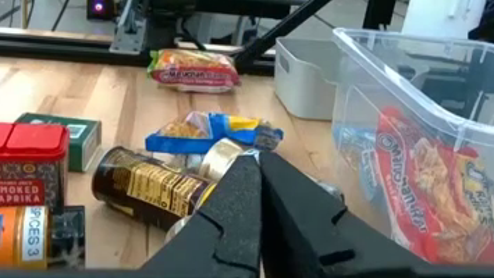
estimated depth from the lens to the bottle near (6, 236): 277 mm
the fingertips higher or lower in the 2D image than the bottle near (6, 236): higher
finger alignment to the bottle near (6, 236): 138 mm to the left, then 123 mm down
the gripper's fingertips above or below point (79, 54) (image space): below
